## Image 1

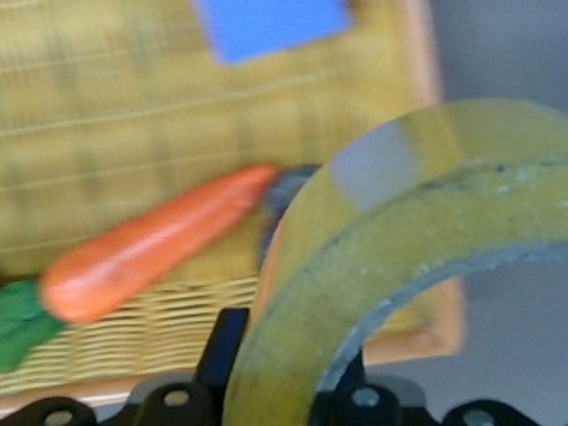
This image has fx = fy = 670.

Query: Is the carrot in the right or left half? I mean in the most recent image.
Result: left
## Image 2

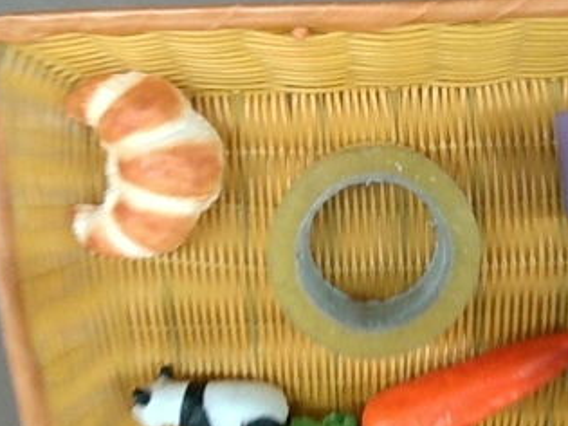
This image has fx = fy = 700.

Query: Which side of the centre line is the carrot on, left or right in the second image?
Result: right
